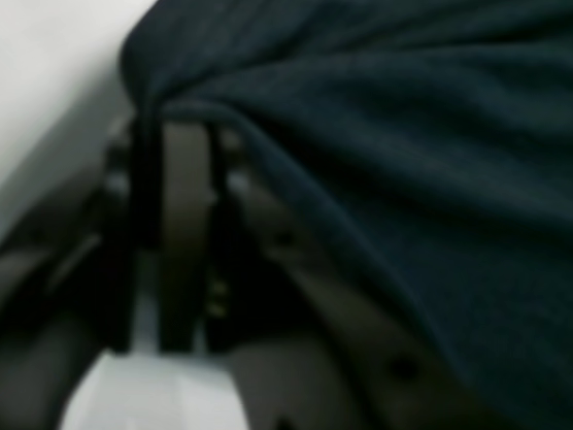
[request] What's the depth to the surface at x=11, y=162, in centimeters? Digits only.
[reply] 15
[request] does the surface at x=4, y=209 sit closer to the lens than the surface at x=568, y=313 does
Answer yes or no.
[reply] yes
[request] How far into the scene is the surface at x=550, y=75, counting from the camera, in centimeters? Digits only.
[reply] 23
